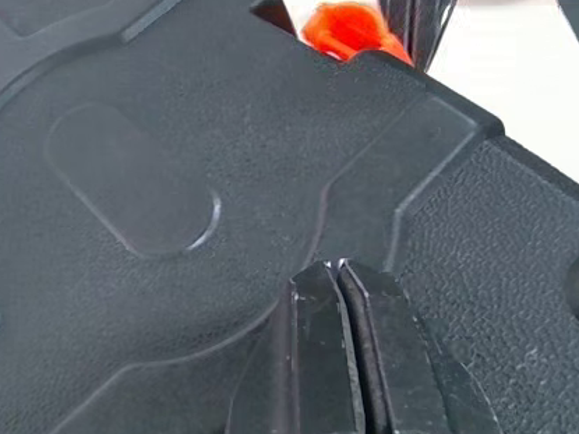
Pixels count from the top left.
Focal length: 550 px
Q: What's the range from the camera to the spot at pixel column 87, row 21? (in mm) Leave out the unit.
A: 165
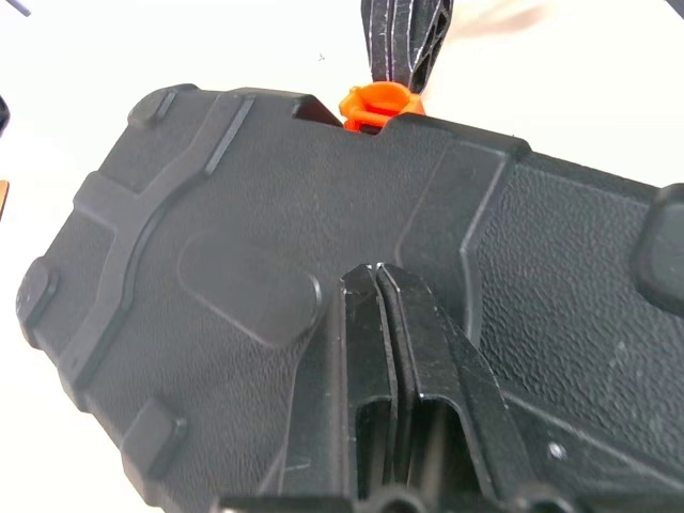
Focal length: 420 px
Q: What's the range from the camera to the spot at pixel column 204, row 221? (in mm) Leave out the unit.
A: 147
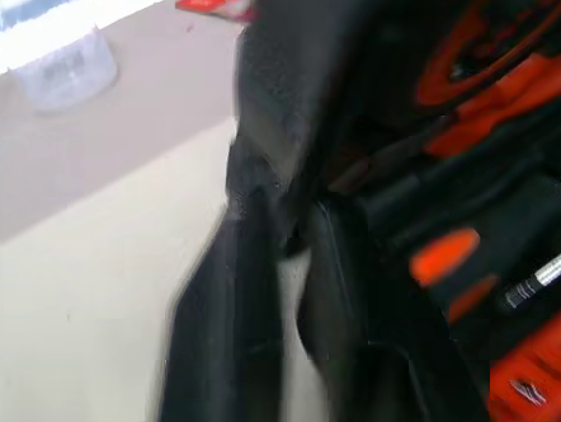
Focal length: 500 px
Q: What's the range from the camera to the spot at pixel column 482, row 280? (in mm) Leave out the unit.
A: 128
